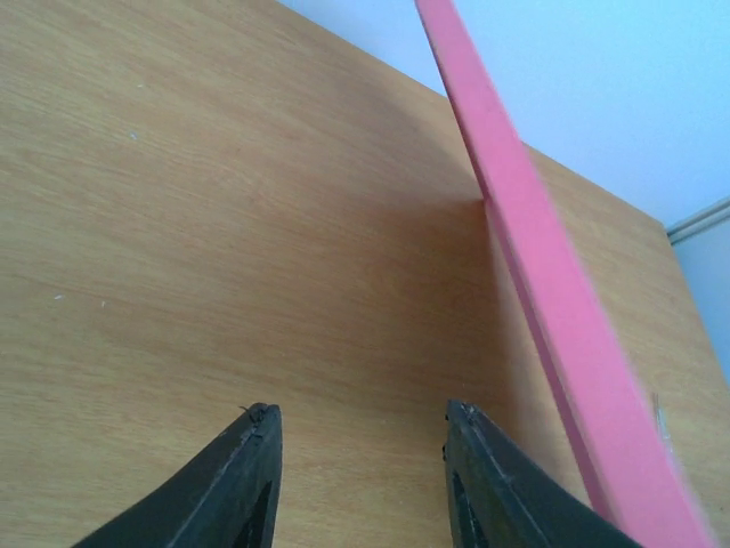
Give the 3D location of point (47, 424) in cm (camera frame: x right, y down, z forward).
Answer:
(-18.1, 8.8, 25.4)

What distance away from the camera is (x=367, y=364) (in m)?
0.379

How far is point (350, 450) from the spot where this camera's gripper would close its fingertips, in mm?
263

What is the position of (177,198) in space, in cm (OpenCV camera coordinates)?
(-15.0, -5.9, 36.2)

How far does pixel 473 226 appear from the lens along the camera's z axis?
549mm

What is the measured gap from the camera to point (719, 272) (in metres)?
0.810

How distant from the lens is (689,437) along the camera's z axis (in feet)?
1.881

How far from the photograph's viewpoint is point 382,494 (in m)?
0.333

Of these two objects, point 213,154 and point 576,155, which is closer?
point 213,154

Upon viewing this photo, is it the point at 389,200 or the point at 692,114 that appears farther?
the point at 692,114

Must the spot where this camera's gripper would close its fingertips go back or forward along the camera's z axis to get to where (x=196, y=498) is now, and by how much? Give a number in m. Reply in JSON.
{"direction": "back", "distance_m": 0.039}

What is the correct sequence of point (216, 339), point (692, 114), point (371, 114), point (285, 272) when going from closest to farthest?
point (216, 339) < point (285, 272) < point (371, 114) < point (692, 114)

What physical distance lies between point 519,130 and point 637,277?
30.2 centimetres

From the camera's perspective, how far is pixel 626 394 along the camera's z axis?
134mm

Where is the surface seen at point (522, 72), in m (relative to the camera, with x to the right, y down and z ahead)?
(0.231, -0.283, 0.634)

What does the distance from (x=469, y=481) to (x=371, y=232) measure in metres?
0.385

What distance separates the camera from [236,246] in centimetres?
37.0

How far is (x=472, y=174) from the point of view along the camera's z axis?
0.605 m

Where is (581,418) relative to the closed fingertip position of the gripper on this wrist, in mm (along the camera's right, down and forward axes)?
(66, 11, 40)

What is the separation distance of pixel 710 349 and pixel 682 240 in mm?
260

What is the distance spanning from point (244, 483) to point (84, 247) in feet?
0.986

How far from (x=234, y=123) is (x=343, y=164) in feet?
0.392

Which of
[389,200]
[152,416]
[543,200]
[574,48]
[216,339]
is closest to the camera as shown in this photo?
[543,200]

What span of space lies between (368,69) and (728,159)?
2.061 ft

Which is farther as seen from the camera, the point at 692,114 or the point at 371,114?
the point at 692,114

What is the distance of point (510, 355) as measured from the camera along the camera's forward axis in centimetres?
47.3

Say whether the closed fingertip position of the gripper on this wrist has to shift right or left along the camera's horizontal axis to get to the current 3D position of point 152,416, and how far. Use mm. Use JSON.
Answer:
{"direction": "left", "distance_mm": 134}
